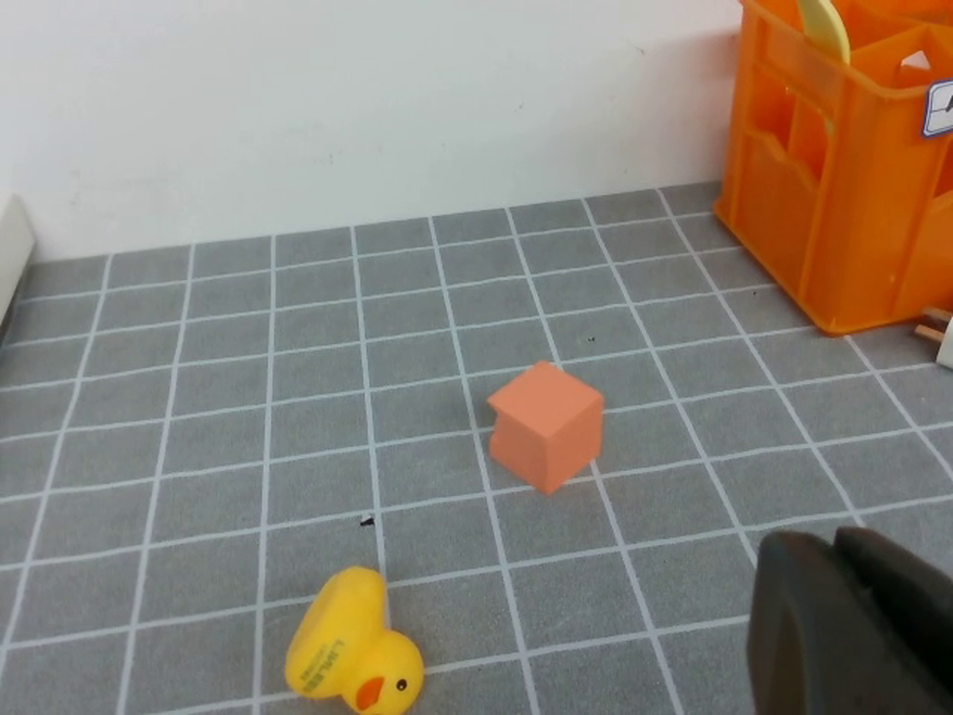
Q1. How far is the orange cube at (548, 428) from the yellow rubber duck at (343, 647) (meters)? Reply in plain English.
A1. approx 0.125 m

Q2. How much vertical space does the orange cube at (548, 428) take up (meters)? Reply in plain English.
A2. Its top is 0.039 m up.

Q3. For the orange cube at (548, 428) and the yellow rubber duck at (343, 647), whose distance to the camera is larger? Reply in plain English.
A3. The orange cube is further away.

